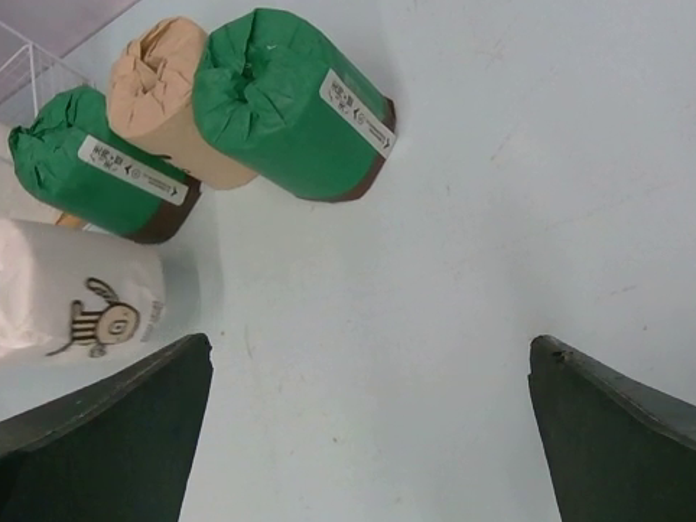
With respect to the cream-white paper-wrapped roll at [78, 296], does a rightward slide of the gripper in the camera image move it toward it or away from it? Away from it
Which side of the cream-white paper-wrapped roll at [78, 296] is the inner side, facing the green roll at [283, 103], in the image, left or right? Right
Ranking the objects by how close they appear to the image's bottom edge, closest first, does the green roll at [283, 103] rank above the cream-white paper-wrapped roll at [78, 296]? No
If y increases upward from the bottom of the image, is the y of the cream-white paper-wrapped roll at [78, 296] minus the y of the green roll at [283, 103] negative or positive? Negative
